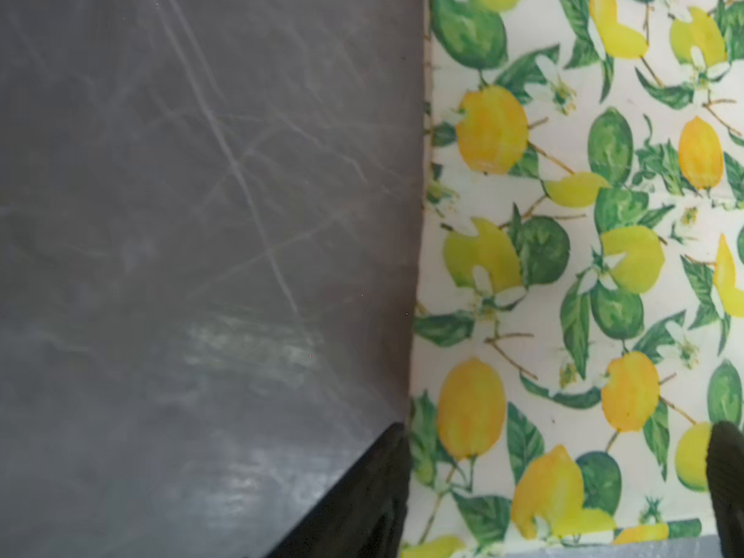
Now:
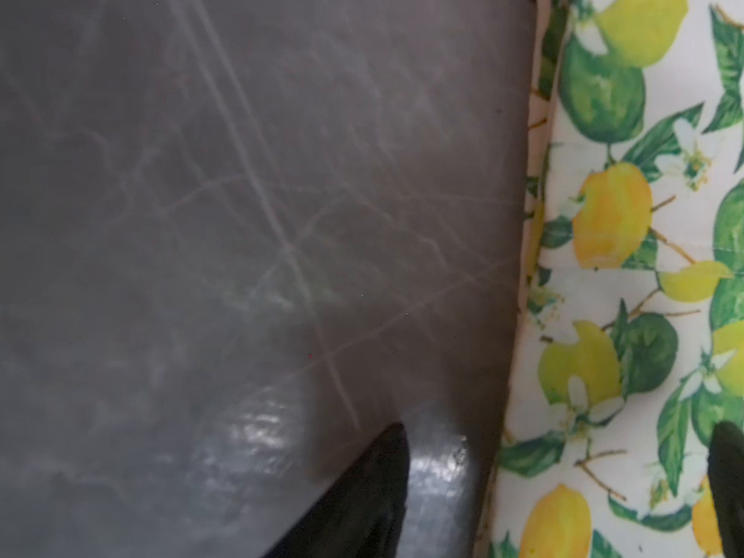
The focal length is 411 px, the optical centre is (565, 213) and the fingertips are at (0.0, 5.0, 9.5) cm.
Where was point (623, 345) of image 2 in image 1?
[520, 242]
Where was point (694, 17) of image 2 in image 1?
out of view
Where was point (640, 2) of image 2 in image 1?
out of view
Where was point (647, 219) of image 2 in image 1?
[525, 134]
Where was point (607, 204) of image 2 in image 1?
[486, 118]
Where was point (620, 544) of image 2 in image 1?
[534, 417]
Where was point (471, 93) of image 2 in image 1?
[379, 44]
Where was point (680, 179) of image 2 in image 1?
[550, 105]
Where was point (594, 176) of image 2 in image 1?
[471, 94]
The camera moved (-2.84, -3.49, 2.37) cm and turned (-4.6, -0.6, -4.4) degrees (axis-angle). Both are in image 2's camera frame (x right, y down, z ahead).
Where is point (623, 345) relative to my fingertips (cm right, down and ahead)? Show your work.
Match in image 1: (520, 242)
Lens distortion: small
Without the rotation = (520, 242) rotated by (4.6, 0.6, 4.4) degrees = (524, 206)
Shift in y = 206 - 345 = -139 px
Pixels from centre = 206 - 213 = -7 px
Depth = (focal length * move down - pixels from centre * move ahead) / shift = (411 * (-3.49) - (-7) * 2.37) / (-139) = (-1434.39 - (-16.59)) / (-139) = -1417.8 / (-139) = 10.2 cm
Right of the camera: about 1.4 cm
Down from the camera: about 3.0 cm
Offset = (right, down, depth) - fingertips = (1.4, 3.0, 10.2) - (0.0, 5.0, 9.5) = (1.4, -2.0, 0.7) cm
Would closing now pinch that exact spot? maybe
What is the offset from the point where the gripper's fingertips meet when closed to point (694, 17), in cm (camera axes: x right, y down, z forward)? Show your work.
Match in image 1: out of view, so can't triangulate
Depth: about 9.1 cm
Right of the camera: about 2.8 cm
Down from the camera: about -4.1 cm
Offset = (right, down, depth) - fingertips = (2.8, -4.1, 9.1) - (0.0, 5.0, 9.5) = (2.8, -9.1, -0.4) cm
Would closing now pinch that exact spot? no
